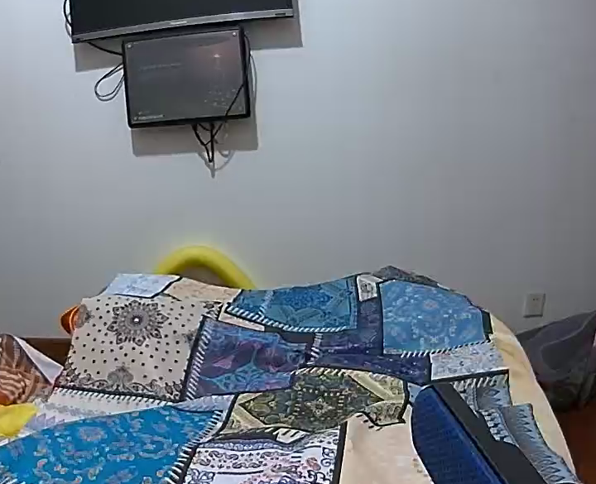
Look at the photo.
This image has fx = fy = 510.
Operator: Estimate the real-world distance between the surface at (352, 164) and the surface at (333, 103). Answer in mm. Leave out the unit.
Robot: 209
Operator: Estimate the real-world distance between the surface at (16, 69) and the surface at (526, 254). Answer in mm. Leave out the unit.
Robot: 1961
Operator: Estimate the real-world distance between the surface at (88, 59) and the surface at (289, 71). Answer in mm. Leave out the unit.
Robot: 686
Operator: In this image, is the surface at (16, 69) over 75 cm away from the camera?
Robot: Yes
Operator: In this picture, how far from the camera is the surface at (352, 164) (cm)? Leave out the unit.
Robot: 167.6
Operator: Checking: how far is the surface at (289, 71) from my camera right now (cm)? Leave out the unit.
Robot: 160.2
